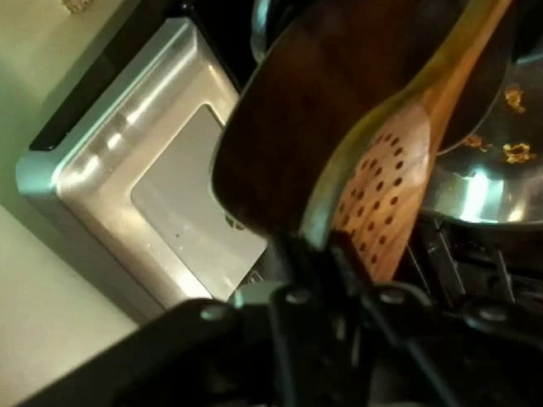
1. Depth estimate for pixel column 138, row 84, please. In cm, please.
44.2 cm
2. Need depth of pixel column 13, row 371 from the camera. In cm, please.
53.3 cm
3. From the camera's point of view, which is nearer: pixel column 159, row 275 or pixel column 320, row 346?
pixel column 320, row 346
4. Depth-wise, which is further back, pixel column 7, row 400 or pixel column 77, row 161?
pixel column 7, row 400
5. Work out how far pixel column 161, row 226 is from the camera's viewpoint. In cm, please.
47.9 cm
